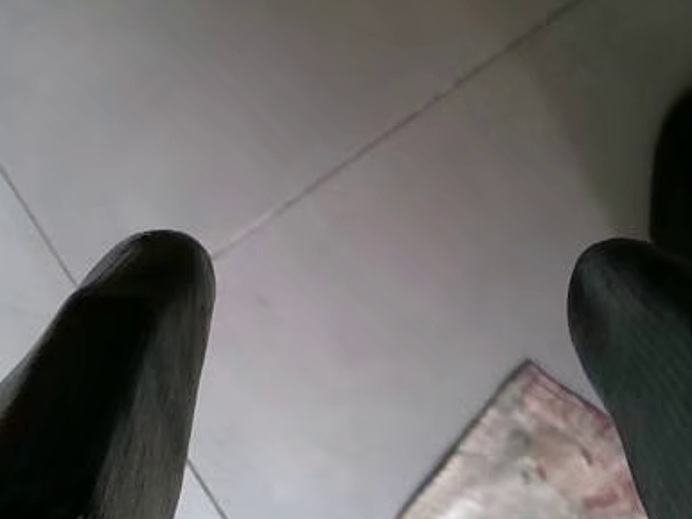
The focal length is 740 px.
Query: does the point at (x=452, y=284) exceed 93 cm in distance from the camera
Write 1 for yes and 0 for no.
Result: 0
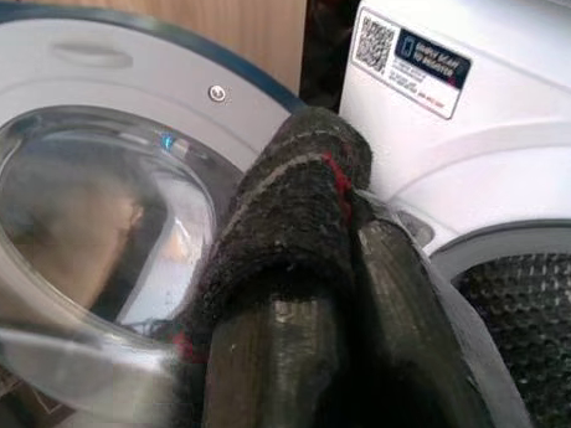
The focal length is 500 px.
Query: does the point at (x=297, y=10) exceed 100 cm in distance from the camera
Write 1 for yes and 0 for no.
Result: 0
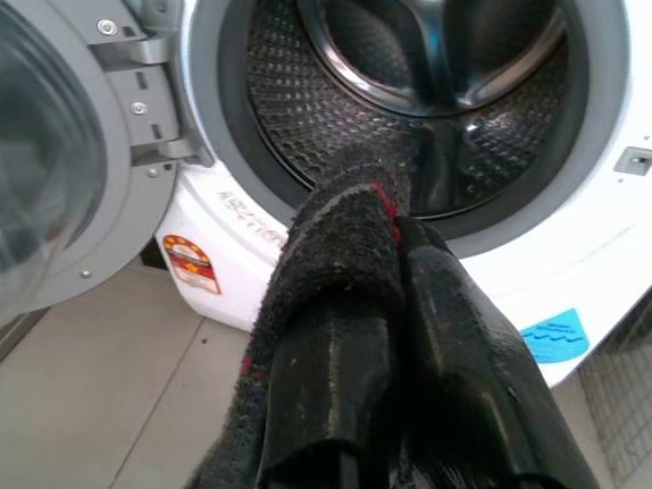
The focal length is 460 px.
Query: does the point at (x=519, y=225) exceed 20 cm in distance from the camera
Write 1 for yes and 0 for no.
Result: 1
